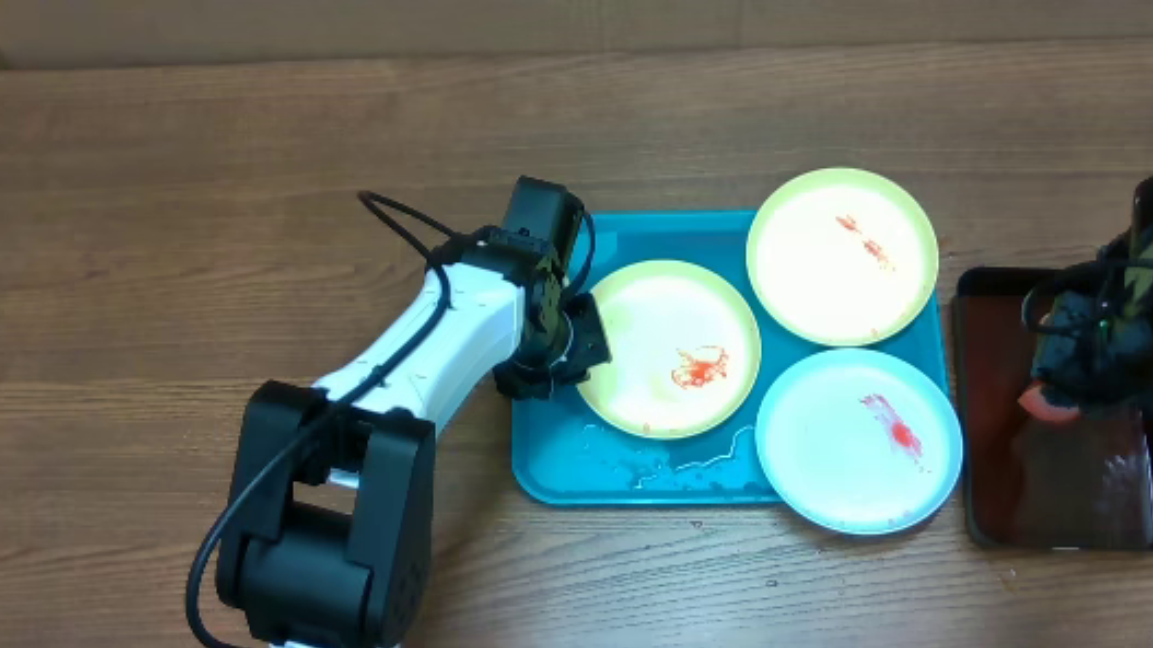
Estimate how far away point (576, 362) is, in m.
0.843
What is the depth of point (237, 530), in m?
0.502
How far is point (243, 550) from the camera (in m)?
0.507
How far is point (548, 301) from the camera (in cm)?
69.5
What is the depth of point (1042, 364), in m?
0.754
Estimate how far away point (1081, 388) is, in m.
0.757
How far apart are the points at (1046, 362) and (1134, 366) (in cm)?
6.3
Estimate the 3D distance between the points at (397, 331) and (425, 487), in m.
0.112
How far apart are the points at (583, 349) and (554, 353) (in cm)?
4.5
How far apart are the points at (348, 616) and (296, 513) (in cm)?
6.2
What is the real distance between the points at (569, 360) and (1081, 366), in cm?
40.0
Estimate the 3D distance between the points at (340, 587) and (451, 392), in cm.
13.5
